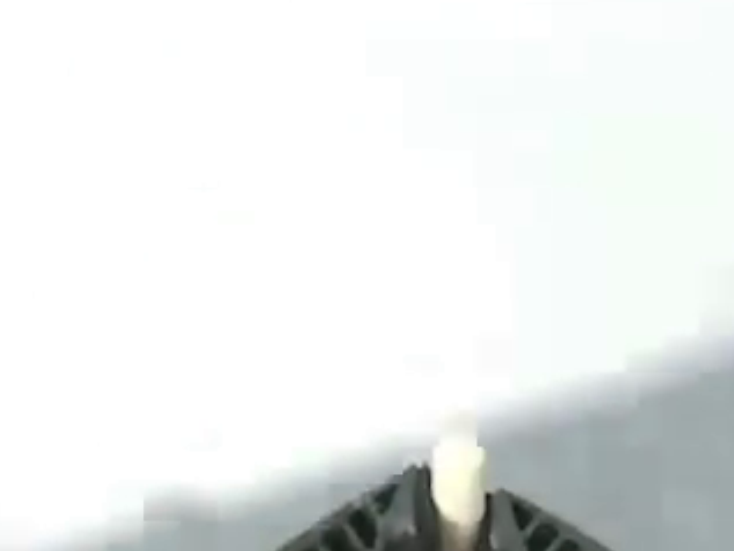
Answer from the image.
- What's the depth to the point at (89, 478)? I need it in metres. Roughly is fine.
- around 0.60 meters
- What's the depth to the point at (591, 147)? I need it in metres. Roughly is fine.
- around 0.49 meters
- What's the depth to the point at (658, 255)? I need it in metres. Roughly is fine.
- around 0.54 meters
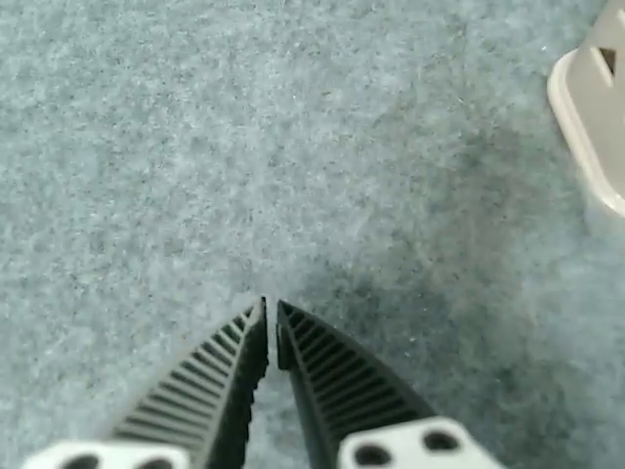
- What's the depth to the point at (200, 140)? I need it in metres. Roughly is fine.
- around 0.18 meters
- What's the depth to the point at (40, 378)? I need it in metres. Roughly is fine.
- around 0.17 meters
- What's the depth to the point at (525, 354)? I need it in metres. Roughly is fine.
- around 0.16 meters
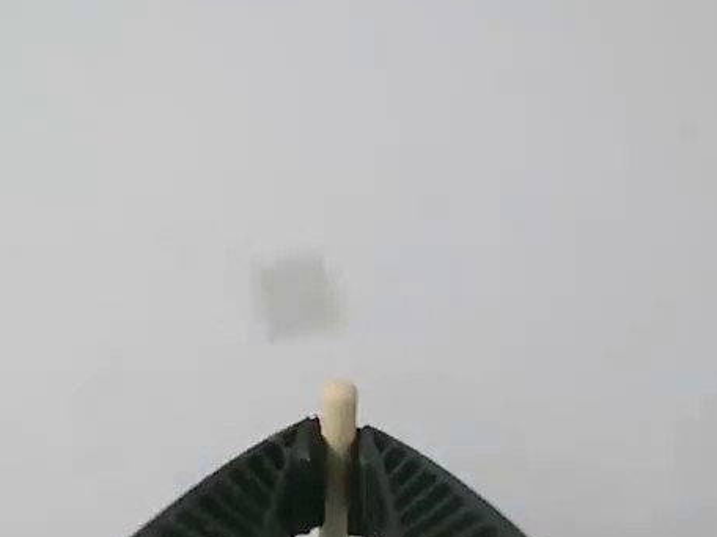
- What's the depth to the point at (538, 85)? I need it in metres. Roughly is fine.
- around 0.52 meters
- What's the depth to the point at (184, 96)? I need it in metres. Roughly is fine.
- around 0.51 meters
- What's the depth to the point at (375, 35)? I need it in metres. Roughly is fine.
- around 0.51 meters
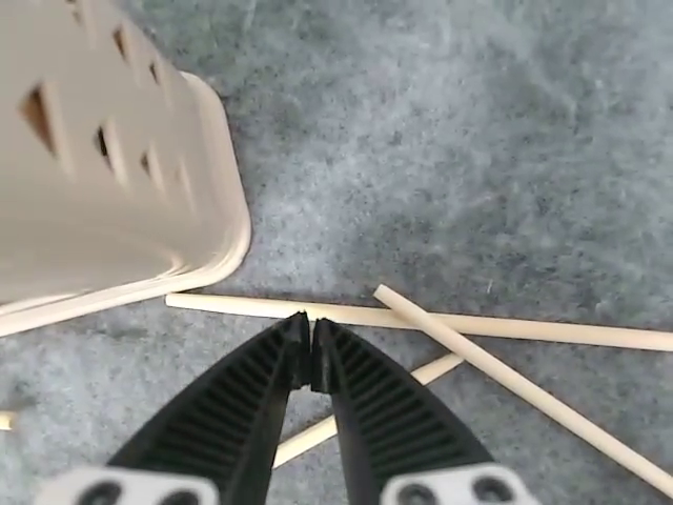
- What's the depth to the point at (27, 210)? I need it in metres. Roughly is fine.
- around 0.07 meters
- What's the depth to the point at (296, 197)? I need it in metres. Roughly is fine.
- around 0.16 meters
- What's the depth to the point at (70, 219)? I need it in metres. Roughly is fine.
- around 0.08 meters
